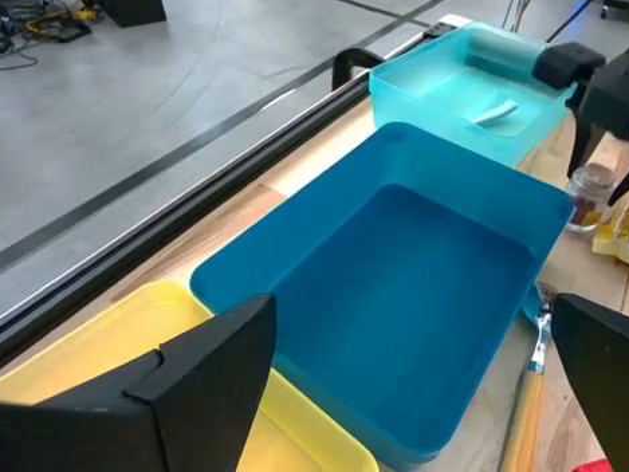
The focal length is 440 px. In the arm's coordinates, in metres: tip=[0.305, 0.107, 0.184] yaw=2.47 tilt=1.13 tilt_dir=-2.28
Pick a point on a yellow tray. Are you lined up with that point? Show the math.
Yellow tray: at (299, 443)
Where the gripper would land if lowered vertically: below the image
Error right in the image ≈ -0.048 m
Error up in the image ≈ 0.032 m
Image right, in the arm's axes = (cos(yaw), sin(yaw)) = (cos(2.47), sin(2.47)) = (-0.783, 0.622)
Image up, in the arm's axes = (-sin(yaw), cos(yaw)) = (-0.622, -0.783)
Move = error right × image right + error up × image up = -0.048 × (-0.783, 0.622) + 0.032 × (-0.622, -0.783) = (0.018, -0.055) m
Goal = tip + move = (0.305, 0.107) + (0.018, -0.055) = (0.323, 0.052) m
Distance to move = √(0.018² + (-0.055)²) = 0.058 m
Lined up (within 0.02 m)? 0.058 ≥ 0.02, so no
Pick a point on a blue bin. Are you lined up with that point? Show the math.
Blue bin: at (397, 255)
Where the gripper would land if lowered vertically: below the image
Error right in the image ≈ 0.019 m
Error up in the image ≈ 0.198 m
Image right, in the arm's axes = (cos(yaw), sin(yaw)) = (cos(2.47), sin(2.47)) = (-0.783, 0.622)
Image up, in the arm's axes = (-sin(yaw), cos(yaw)) = (-0.622, -0.783)
Move = error right × image right + error up × image up = 0.019 × (-0.783, 0.622) + 0.198 × (-0.622, -0.783) = (-0.138, -0.143) m
Goal = tip + move = (0.305, 0.107) + (-0.138, -0.143) = (0.167, -0.036) m
Distance to move = √((-0.138)² + (-0.143)²) = 0.199 m
Lined up (within 0.02 m)? 0.199 ≥ 0.02, so no
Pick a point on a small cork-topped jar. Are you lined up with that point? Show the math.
Small cork-topped jar: at (592, 184)
Where the gripper would land if lowered vertically: below the image
Error right in the image ≈ 0.190 m
Error up in the image ≈ 0.242 m
Image right, in the arm's axes = (cos(yaw), sin(yaw)) = (cos(2.47), sin(2.47)) = (-0.783, 0.622)
Image up, in the arm's axes = (-sin(yaw), cos(yaw)) = (-0.622, -0.783)
Move = error right × image right + error up × image up = 0.190 × (-0.783, 0.622) + 0.242 × (-0.622, -0.783) = (-0.299, -0.071) m
Goal = tip + move = (0.305, 0.107) + (-0.299, -0.071) = (0.006, 0.036) m
Distance to move = √((-0.299)² + (-0.071)²) = 0.307 m
Lined up (within 0.02 m)? 0.307 ≥ 0.02, so no
